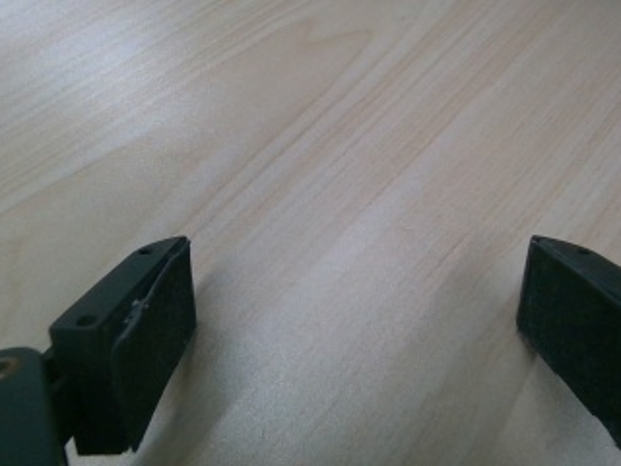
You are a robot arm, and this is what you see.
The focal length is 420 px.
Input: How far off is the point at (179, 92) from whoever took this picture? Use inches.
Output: 5.6 in
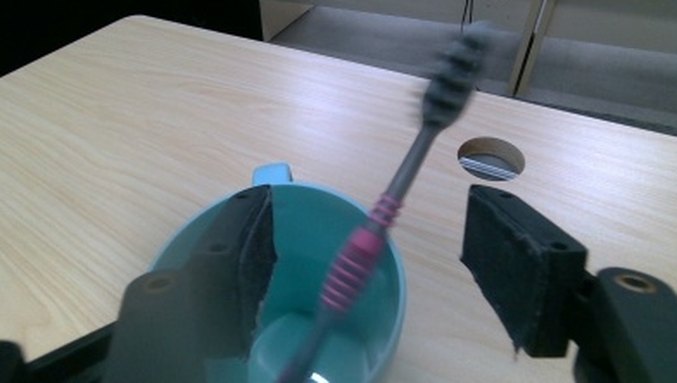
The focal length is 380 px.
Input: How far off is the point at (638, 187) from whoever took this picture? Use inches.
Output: 10.2 in
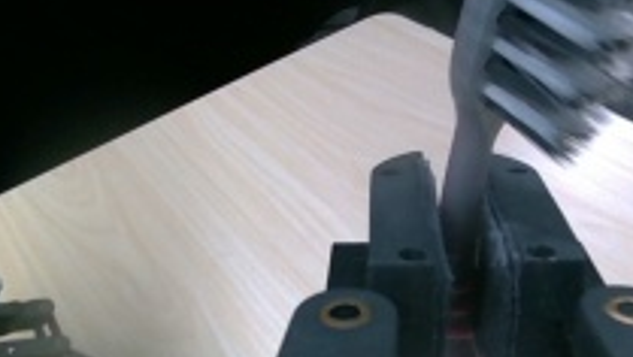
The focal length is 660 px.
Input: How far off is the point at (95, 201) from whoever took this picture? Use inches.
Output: 20.7 in
